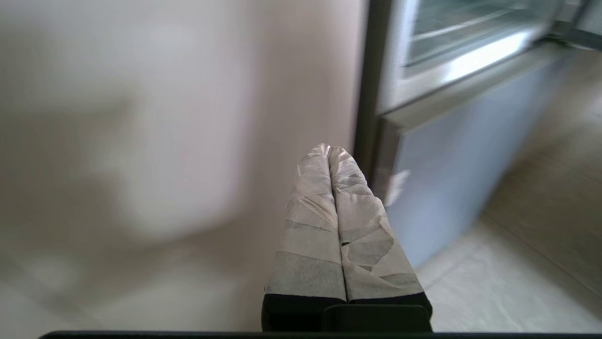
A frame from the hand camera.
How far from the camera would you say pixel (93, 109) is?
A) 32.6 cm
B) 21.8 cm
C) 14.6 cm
A) 32.6 cm
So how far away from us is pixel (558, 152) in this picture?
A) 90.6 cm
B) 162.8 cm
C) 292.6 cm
B) 162.8 cm
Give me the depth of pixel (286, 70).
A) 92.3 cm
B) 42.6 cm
B) 42.6 cm
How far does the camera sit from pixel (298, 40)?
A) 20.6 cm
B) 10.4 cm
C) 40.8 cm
C) 40.8 cm
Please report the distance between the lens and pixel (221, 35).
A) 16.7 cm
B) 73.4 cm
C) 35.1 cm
C) 35.1 cm
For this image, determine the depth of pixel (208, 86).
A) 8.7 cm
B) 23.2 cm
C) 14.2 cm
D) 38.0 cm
D) 38.0 cm
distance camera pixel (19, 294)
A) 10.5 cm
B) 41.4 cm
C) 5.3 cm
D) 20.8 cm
B) 41.4 cm
